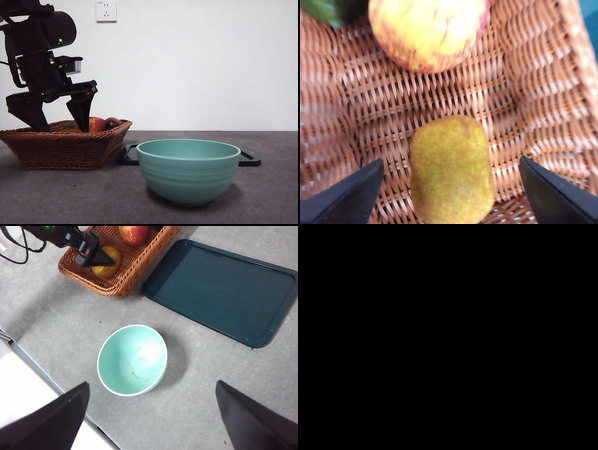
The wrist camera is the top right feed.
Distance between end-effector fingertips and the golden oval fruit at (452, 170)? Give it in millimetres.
7 mm
